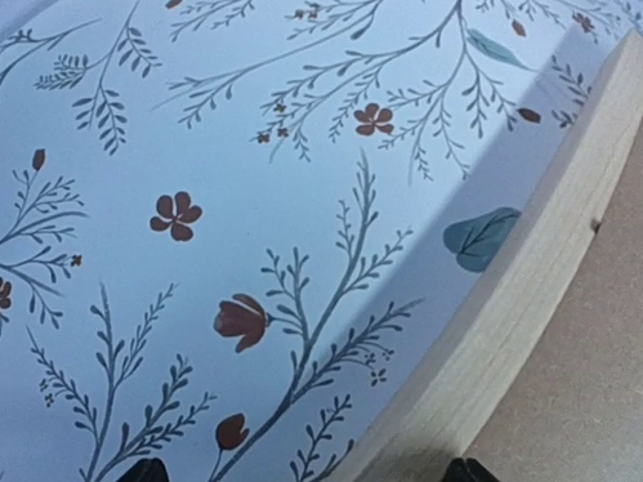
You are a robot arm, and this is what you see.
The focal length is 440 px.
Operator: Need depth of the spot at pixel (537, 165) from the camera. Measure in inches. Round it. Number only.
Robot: 6
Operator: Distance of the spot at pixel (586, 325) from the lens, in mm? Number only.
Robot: 117
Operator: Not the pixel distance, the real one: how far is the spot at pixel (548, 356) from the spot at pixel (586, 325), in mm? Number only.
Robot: 18
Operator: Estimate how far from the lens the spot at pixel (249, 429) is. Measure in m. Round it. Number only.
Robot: 0.11
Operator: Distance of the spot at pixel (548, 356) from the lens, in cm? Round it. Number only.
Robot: 11
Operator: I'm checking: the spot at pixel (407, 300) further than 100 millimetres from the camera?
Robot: yes
